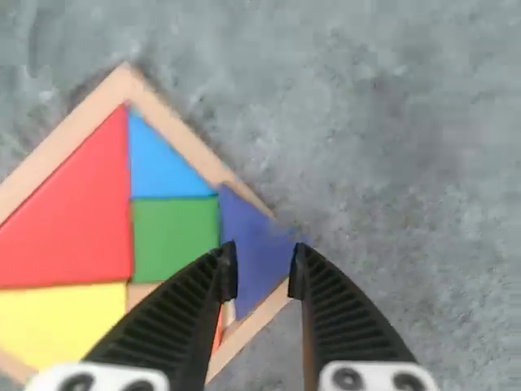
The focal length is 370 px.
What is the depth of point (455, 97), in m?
0.19
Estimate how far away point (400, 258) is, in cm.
19.9
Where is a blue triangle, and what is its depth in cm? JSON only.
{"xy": [161, 174], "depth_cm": 15.1}
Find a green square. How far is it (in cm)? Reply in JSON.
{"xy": [176, 230], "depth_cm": 15.7}
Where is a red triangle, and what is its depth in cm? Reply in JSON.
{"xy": [67, 235], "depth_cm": 14.6}
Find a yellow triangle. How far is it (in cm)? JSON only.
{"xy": [51, 326], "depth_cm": 15.1}
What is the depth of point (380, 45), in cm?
17.1
